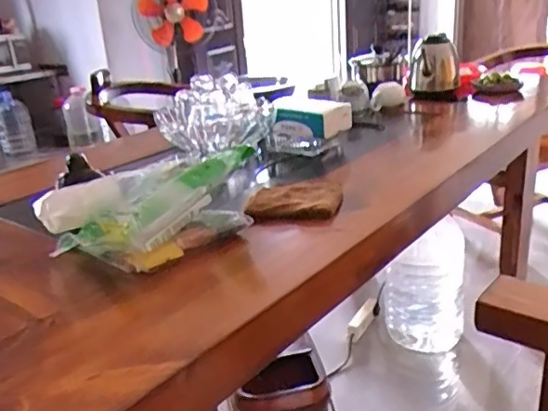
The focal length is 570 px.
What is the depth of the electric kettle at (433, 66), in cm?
155.0
